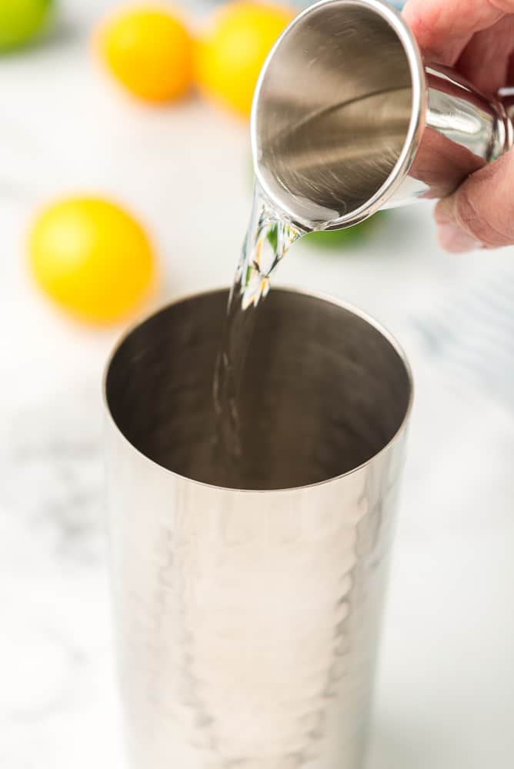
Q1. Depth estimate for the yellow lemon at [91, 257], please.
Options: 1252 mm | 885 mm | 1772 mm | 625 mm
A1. 625 mm

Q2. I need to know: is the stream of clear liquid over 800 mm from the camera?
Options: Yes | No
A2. No

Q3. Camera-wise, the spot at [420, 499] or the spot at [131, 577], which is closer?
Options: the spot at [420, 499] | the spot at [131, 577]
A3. the spot at [131, 577]

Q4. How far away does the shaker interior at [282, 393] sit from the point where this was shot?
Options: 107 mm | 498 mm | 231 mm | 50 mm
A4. 498 mm

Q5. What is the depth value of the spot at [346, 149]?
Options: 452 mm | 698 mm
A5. 452 mm

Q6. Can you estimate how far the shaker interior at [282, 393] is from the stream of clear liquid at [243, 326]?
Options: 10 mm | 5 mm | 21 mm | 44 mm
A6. 44 mm

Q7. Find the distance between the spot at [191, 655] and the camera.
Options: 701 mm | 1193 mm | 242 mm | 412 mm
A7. 412 mm

